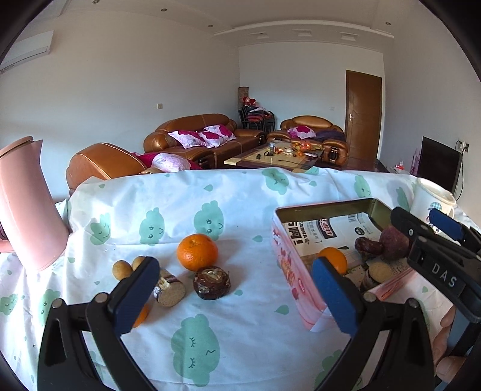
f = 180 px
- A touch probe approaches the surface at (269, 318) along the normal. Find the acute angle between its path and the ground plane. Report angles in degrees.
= 90
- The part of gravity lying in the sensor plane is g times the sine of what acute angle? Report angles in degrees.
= 63
